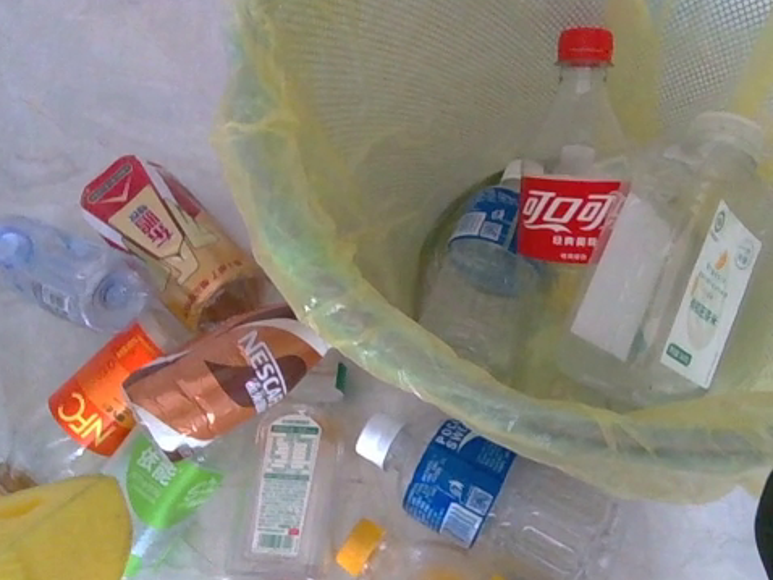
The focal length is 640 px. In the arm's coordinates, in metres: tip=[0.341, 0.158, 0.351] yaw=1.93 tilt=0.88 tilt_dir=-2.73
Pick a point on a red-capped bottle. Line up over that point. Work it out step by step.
Red-capped bottle: at (573, 183)
Spot straight below the gripper: (475, 534)
Gap right in the image ≈ 0.060 m
Gap up in the image ≈ 0.172 m
Image right, in the arm's axes = (cos(yaw), sin(yaw)) = (cos(1.93), sin(1.93)) = (-0.352, 0.936)
Image up, in the arm's axes = (-sin(yaw), cos(yaw)) = (-0.936, -0.352)
Move = gap right × image right + gap up × image up = 0.060 × (-0.352, 0.936) + 0.172 × (-0.936, -0.352) = (-0.182, -0.004) m
Target = tip + move = (0.341, 0.158) + (-0.182, -0.004) = (0.159, 0.154) m
Distance to move = √((-0.182)² + (-0.004)²) = 0.182 m
Lined up to begin with (within 0.02 m)? 0.182 ≥ 0.02, so no
